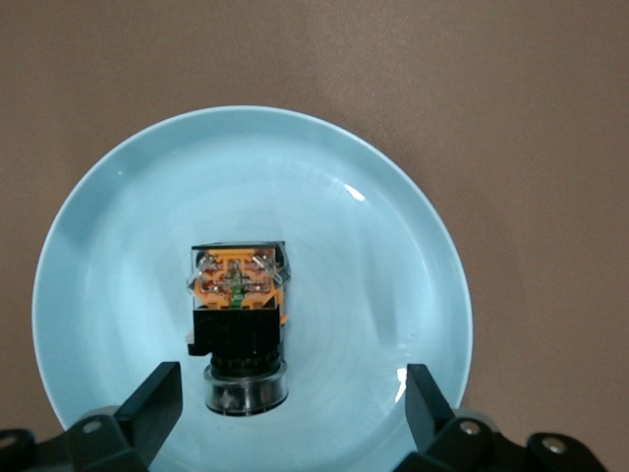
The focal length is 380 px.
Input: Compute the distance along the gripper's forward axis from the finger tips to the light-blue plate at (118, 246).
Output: 0.017 metres
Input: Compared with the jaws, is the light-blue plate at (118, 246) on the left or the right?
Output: Left
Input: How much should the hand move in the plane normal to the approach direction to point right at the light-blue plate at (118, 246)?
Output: Left by 0.082 metres, then up by 0.058 metres
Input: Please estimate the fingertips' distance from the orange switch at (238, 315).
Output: 0.043 metres
